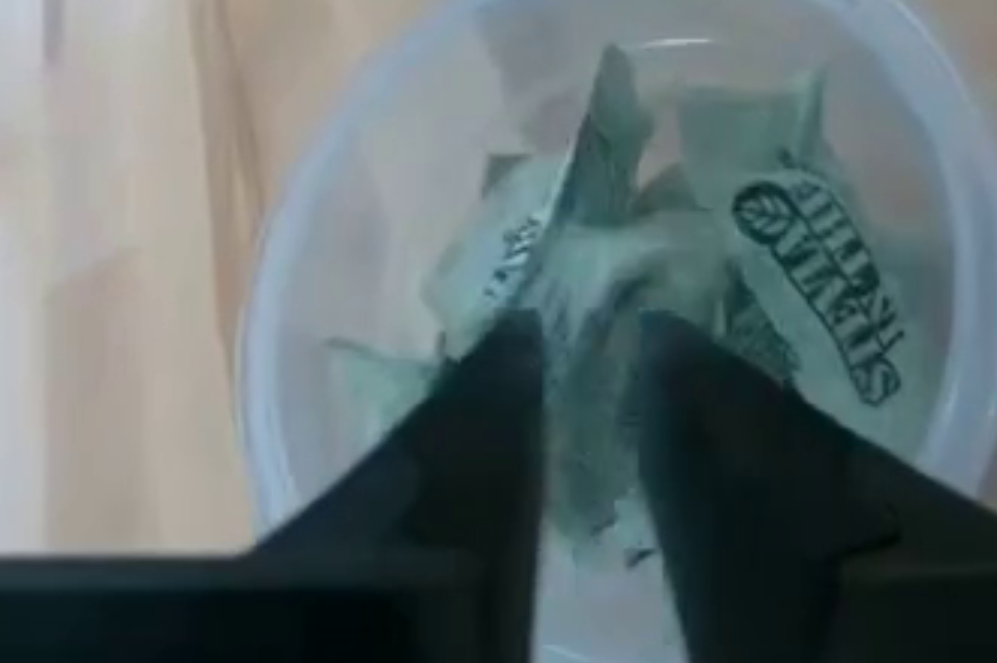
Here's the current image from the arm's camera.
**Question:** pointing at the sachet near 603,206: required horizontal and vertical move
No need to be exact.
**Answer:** right 4 millimetres, up 7 millimetres

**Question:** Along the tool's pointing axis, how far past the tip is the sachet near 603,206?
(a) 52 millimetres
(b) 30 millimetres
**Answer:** (b)

